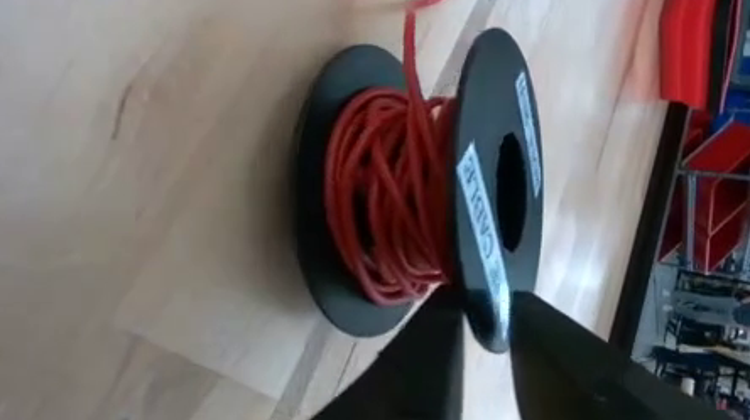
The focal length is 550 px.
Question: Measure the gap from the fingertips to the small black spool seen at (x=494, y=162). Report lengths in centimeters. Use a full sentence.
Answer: The straight-line distance between the gripper tips and the small black spool seen at (x=494, y=162) is 2.9 centimeters.

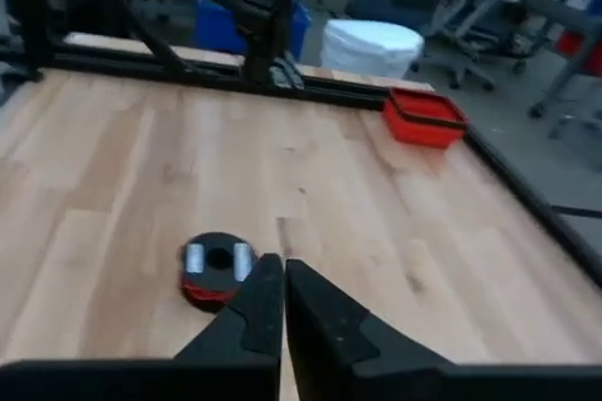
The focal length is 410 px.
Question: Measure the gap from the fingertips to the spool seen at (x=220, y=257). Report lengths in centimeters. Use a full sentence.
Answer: The straight-line distance between the gripper tips and the spool seen at (x=220, y=257) is 25.4 centimeters.

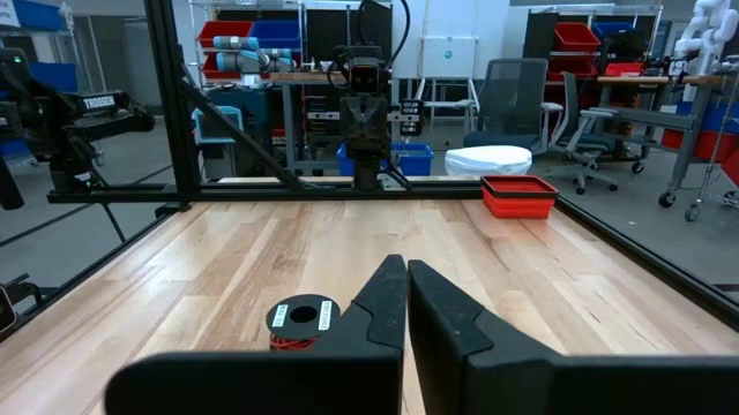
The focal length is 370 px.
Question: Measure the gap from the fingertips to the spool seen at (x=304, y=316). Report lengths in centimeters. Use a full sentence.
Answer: The straight-line distance between the gripper tips and the spool seen at (x=304, y=316) is 26.4 centimeters.

